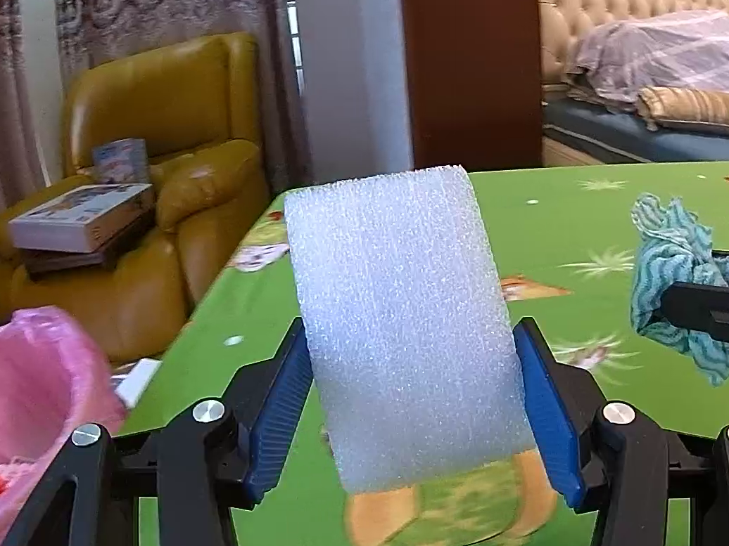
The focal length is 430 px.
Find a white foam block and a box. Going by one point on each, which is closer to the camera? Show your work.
White foam block: at (416, 367), depth: about 10.2 cm
Box: at (77, 222), depth: about 79.5 cm
Comparison: 10.2 < 79.5
Answer: white foam block
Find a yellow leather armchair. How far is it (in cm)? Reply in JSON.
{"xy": [190, 98], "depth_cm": 133.2}
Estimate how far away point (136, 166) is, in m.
1.174
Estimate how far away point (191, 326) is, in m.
0.311
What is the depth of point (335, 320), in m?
0.102
